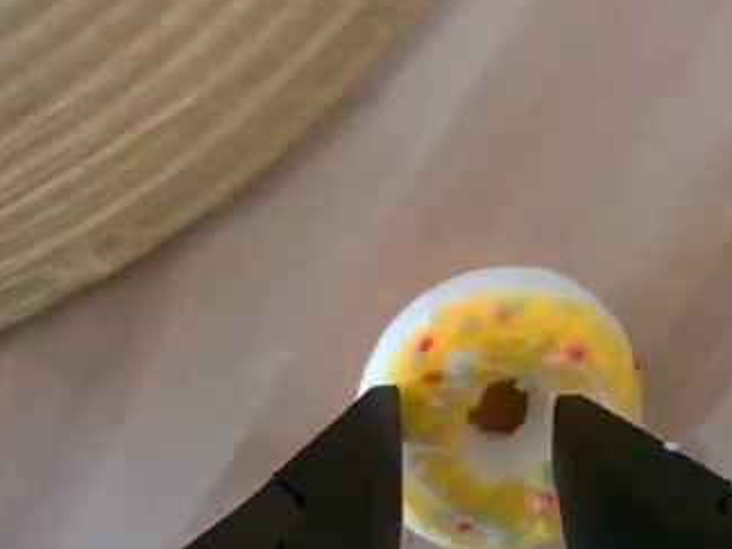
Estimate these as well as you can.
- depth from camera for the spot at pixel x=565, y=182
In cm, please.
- 16.6cm
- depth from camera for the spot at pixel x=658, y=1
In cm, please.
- 16.3cm
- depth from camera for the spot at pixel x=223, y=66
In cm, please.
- 14.0cm
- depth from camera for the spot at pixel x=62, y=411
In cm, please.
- 14.5cm
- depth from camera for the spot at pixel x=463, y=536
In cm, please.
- 11.7cm
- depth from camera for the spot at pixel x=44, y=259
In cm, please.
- 13.8cm
